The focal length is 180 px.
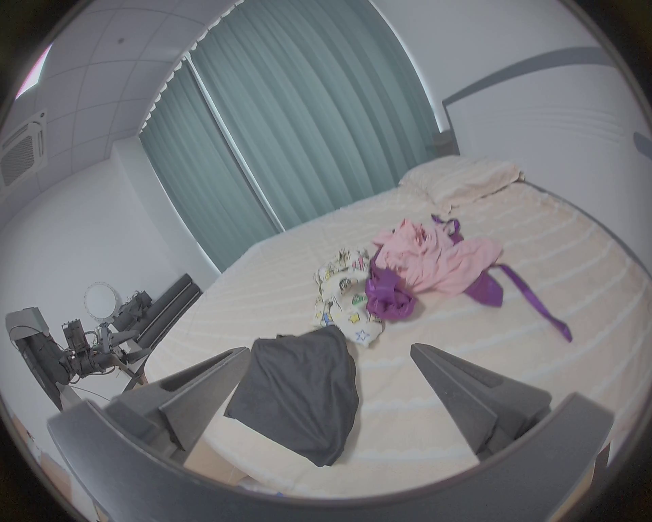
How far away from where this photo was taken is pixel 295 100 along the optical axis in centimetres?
116.1

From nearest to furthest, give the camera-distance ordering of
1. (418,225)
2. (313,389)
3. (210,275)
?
1. (313,389)
2. (418,225)
3. (210,275)

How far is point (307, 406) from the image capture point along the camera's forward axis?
24.8cm

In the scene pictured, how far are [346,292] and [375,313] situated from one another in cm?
10.7

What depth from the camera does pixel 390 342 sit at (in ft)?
1.017

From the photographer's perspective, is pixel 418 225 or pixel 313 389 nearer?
pixel 313 389

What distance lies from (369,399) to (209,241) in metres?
2.798

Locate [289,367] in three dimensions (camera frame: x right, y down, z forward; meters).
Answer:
(-0.076, 0.225, 0.336)

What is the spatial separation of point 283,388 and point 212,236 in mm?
2574

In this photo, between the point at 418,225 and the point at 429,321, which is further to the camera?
the point at 418,225

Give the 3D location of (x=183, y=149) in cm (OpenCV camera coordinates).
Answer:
(-174.0, -137.7, 156.2)

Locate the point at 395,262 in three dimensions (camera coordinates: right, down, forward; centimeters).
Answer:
(16.2, 0.3, 39.1)

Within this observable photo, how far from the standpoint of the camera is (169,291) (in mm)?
1889

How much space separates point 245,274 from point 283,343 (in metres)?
0.812

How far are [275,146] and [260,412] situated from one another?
1825mm

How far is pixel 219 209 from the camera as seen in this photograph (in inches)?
77.83

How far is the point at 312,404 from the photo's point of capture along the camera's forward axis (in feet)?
0.809

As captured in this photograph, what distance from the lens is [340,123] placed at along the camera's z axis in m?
1.225

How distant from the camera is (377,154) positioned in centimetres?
131.6

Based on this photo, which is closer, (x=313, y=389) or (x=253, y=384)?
(x=313, y=389)

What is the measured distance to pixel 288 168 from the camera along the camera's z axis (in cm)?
153.4

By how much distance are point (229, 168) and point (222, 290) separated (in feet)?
4.509

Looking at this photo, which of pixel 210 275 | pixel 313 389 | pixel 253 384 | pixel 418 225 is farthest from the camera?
pixel 210 275
